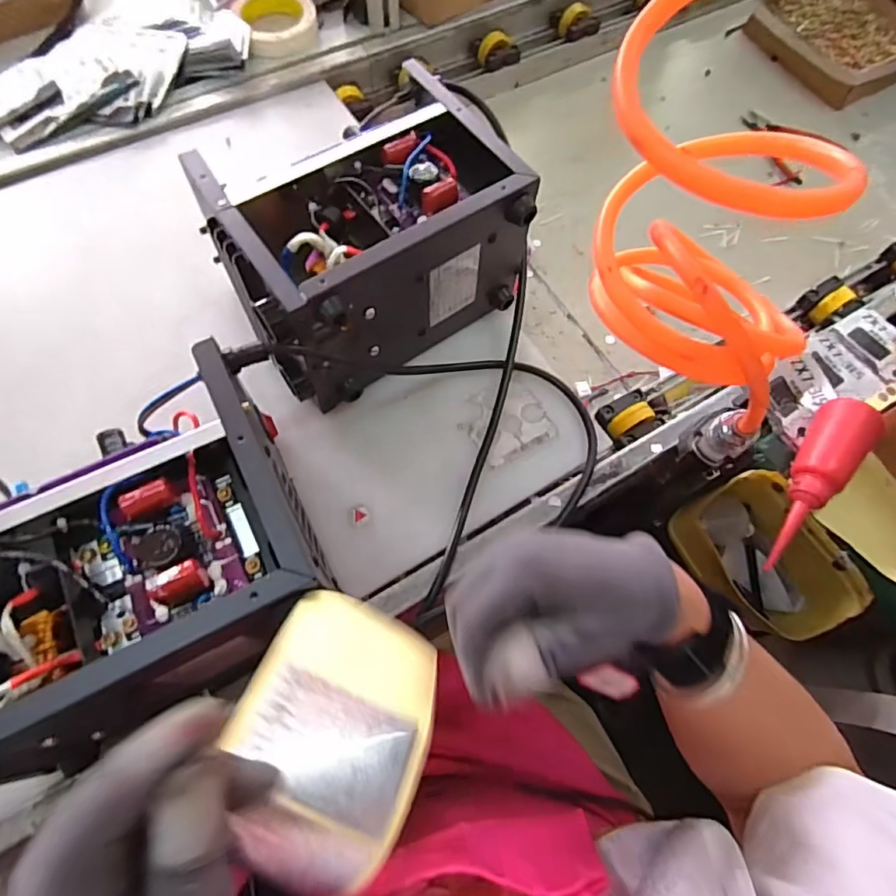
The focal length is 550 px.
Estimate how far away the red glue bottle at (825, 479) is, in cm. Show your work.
Edges: (880, 413), (763, 569)
True span ≈ 16.7 cm
Span in pixels = √((880 − 763)² + (569 − 413)²) = 195 px
Depth = focal length × true span / span in pixels = 550 × 16.7 / 195 = 47.1 cm
